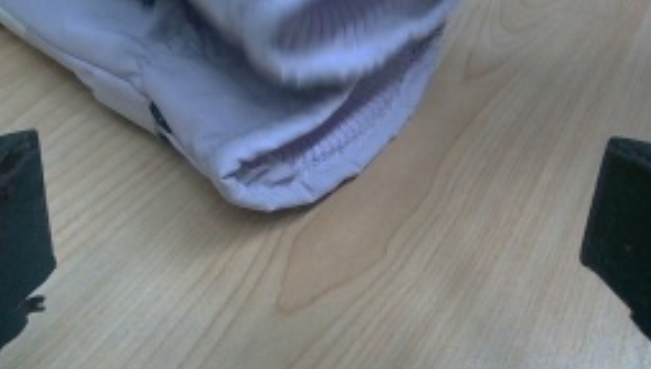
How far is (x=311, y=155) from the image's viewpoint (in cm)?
15.9

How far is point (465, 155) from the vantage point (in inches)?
7.47

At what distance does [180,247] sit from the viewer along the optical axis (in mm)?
148

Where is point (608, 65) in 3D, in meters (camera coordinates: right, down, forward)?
(0.116, -0.050, 0.240)

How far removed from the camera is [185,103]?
15.0 centimetres

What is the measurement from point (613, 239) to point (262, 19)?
0.084m

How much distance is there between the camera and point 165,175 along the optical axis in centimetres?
16.6

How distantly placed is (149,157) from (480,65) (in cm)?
13.8

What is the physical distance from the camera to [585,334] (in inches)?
5.82

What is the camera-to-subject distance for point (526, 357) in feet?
0.462

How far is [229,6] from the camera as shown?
13.4cm

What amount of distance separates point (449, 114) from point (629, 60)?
96 mm

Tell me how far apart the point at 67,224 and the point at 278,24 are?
0.080 m

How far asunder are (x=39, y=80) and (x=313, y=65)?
11.2cm

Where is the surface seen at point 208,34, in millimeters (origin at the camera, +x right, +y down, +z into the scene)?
(-35, -45, 161)

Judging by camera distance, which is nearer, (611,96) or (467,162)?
(467,162)

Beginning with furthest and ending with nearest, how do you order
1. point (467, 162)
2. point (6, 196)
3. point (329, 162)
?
point (467, 162)
point (329, 162)
point (6, 196)

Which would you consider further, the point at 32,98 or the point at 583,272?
the point at 32,98

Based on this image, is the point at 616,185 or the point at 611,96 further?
the point at 611,96

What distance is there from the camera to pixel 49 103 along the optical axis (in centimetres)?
18.1

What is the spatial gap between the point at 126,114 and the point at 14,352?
81 millimetres

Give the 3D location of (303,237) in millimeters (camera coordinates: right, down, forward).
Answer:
(-7, 14, 157)

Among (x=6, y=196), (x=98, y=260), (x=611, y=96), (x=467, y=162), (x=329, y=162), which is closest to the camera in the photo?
(x=6, y=196)
